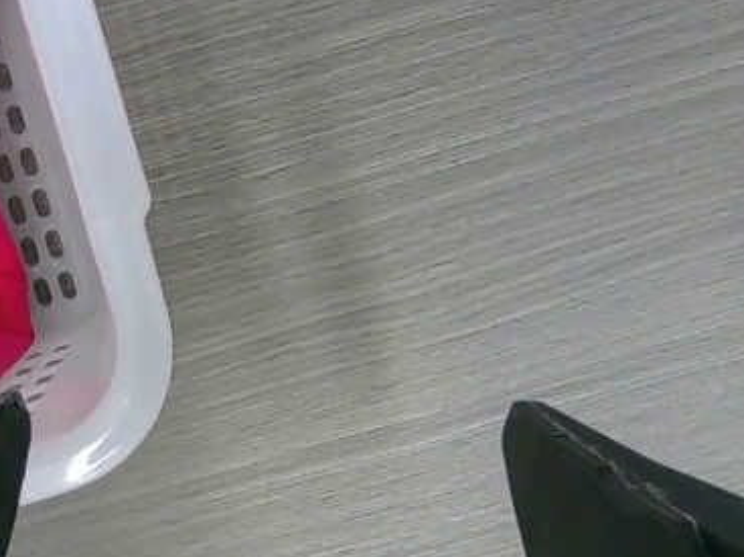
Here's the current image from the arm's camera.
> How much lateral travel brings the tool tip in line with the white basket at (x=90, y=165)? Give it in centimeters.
Left by 4.4 cm
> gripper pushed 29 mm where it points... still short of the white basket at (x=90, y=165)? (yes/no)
Yes
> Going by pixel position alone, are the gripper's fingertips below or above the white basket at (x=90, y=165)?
Below
